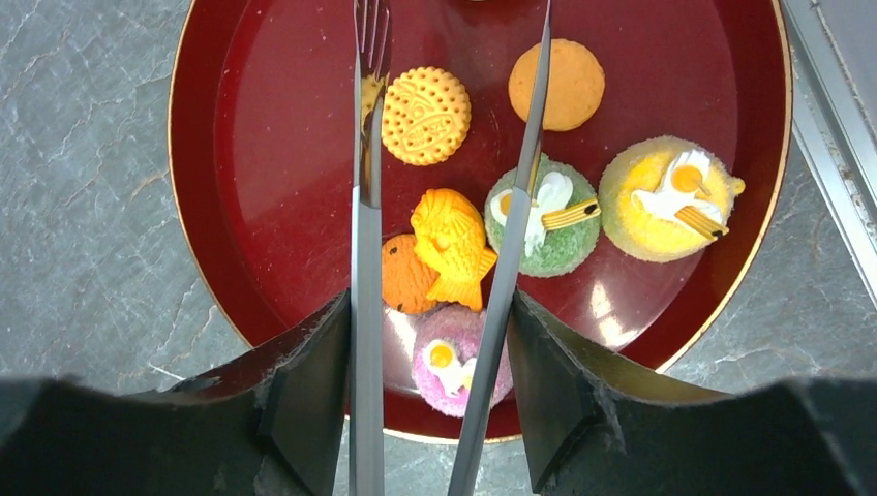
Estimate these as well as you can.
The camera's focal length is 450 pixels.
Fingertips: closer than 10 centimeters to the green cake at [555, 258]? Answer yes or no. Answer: yes
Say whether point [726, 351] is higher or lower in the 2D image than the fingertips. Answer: lower
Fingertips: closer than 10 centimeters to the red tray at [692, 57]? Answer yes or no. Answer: no
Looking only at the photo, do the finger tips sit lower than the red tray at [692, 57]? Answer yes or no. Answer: yes
